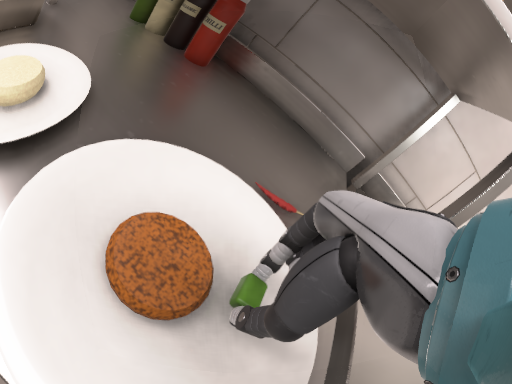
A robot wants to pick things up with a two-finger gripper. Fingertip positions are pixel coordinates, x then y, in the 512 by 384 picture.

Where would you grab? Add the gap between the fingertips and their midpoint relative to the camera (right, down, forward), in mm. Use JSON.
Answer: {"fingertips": [[112, 224], [204, 307]], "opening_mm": 90, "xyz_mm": [-70, 54, 148]}

